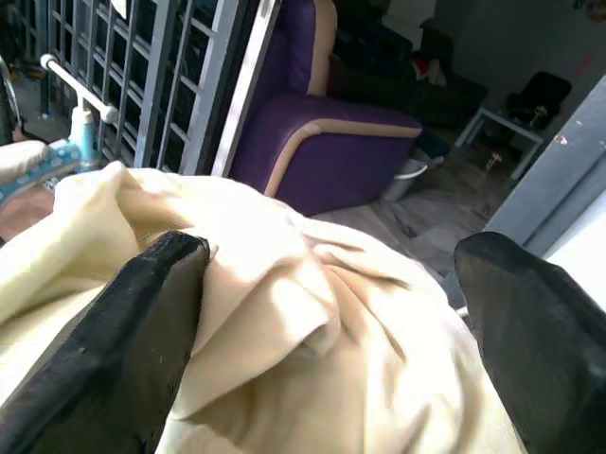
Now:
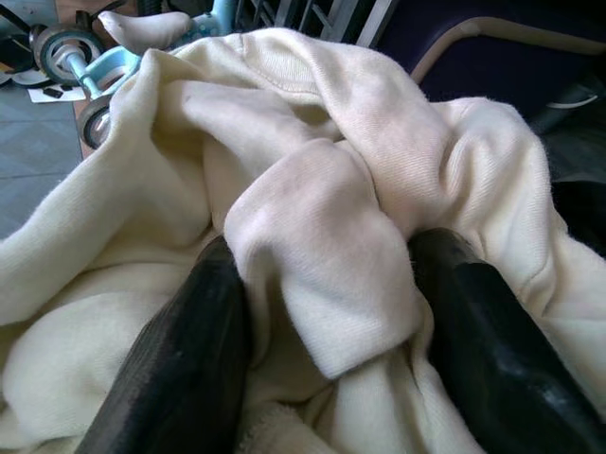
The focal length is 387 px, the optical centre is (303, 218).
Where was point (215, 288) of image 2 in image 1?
on the gripper
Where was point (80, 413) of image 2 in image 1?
out of view
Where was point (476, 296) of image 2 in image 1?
on the gripper
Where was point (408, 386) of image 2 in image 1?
out of view
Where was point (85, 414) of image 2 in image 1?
out of view
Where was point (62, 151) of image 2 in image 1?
out of view
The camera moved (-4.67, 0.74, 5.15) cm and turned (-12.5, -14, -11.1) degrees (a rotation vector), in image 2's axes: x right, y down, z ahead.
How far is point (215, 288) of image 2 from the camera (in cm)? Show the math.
Match in image 1: it moves with the camera, so can't triangulate
Estimated depth ≈ 6.5 cm
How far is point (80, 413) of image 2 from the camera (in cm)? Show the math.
Match in image 1: out of view, so can't triangulate
Estimated depth ≈ 7.0 cm
